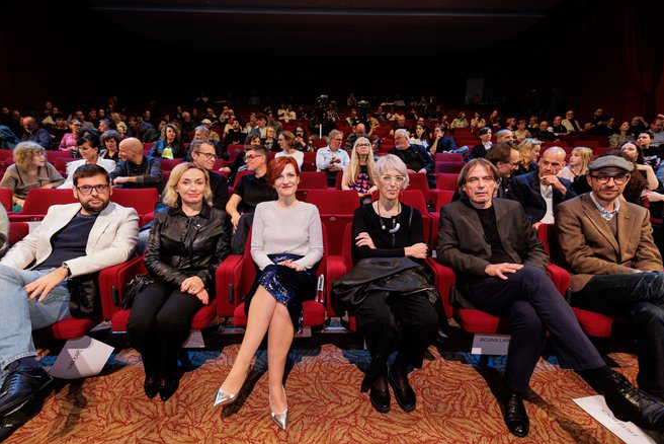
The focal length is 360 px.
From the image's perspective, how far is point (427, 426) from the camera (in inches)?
56.2

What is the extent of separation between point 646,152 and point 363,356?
5.15 meters

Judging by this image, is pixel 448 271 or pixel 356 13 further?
pixel 356 13

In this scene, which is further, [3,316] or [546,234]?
[546,234]

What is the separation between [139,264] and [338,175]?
219 cm

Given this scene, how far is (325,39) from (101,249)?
12369mm

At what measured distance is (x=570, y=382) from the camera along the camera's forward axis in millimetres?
1680

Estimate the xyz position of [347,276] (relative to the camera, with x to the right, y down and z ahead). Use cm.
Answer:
(7, 24, 164)

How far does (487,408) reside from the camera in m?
1.53

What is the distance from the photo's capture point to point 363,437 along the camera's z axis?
1374 mm

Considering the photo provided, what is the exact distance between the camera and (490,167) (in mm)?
1775

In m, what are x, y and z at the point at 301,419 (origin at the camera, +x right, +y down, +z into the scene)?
(-0.12, 0.79, 1.47)

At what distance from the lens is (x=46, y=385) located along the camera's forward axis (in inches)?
52.8

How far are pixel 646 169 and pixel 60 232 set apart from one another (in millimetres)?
3926

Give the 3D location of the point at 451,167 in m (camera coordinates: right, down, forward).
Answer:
(1.38, -0.62, 4.20)

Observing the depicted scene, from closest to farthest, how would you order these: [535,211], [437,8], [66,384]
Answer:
[66,384], [535,211], [437,8]

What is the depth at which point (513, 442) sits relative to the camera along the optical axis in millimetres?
1353

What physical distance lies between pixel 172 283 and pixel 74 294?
405 millimetres

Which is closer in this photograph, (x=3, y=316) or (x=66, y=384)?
(x=3, y=316)

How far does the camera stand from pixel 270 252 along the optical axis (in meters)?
1.86

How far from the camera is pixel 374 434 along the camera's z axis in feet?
4.55

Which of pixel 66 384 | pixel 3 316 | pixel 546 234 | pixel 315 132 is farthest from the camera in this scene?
pixel 315 132

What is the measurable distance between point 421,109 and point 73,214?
430 inches
